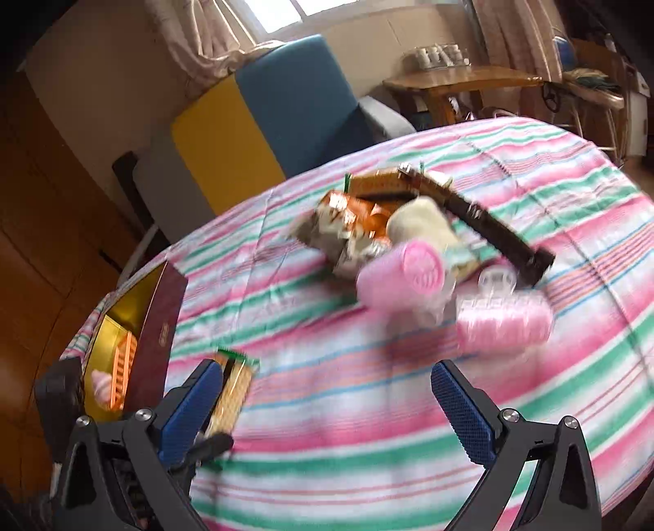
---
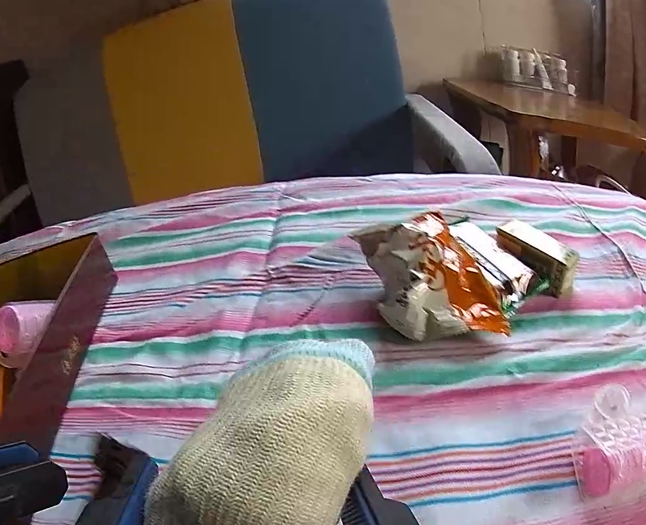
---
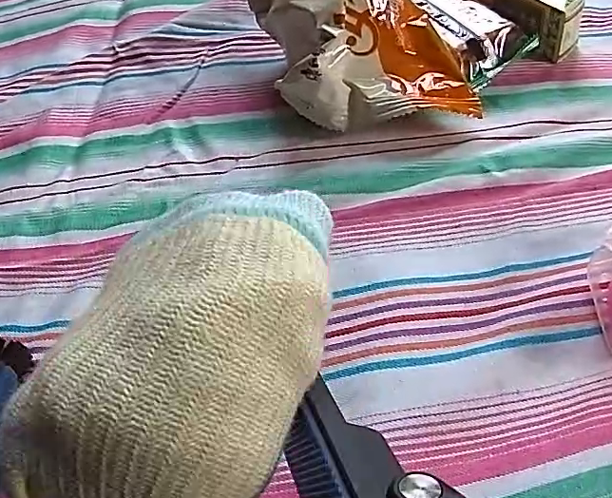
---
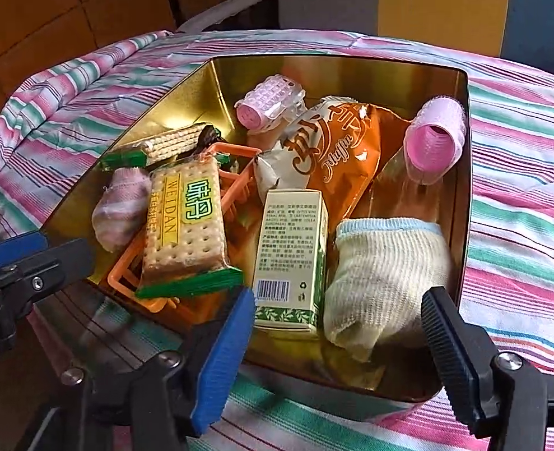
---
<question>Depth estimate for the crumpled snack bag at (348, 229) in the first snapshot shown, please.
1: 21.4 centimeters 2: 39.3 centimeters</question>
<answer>1</answer>
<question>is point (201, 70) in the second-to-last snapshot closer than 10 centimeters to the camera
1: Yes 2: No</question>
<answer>2</answer>
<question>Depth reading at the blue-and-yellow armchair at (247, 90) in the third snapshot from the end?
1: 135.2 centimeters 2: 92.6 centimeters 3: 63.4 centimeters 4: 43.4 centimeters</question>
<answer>2</answer>
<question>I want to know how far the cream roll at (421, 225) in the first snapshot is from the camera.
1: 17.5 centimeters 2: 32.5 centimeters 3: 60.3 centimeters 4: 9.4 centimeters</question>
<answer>1</answer>
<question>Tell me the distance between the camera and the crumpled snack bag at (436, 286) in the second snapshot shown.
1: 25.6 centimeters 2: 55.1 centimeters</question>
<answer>1</answer>
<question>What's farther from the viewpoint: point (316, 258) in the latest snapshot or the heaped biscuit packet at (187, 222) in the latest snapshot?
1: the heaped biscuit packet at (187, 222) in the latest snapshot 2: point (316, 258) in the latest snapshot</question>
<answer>1</answer>
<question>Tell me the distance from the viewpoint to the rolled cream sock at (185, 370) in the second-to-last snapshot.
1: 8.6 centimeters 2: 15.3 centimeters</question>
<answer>1</answer>
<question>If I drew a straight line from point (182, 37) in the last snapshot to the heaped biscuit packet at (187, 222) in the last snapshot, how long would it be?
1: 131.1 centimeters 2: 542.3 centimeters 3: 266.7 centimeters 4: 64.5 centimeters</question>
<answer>4</answer>
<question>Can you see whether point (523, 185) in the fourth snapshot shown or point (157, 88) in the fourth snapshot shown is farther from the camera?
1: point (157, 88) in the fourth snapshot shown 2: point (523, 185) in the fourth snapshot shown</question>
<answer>1</answer>
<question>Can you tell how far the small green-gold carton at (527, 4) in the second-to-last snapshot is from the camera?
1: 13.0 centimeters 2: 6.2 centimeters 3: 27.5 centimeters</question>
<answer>3</answer>
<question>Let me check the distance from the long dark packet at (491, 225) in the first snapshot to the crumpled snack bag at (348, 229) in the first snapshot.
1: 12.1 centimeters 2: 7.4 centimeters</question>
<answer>1</answer>
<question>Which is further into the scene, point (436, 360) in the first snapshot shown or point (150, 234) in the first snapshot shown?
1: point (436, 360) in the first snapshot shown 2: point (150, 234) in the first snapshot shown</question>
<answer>2</answer>
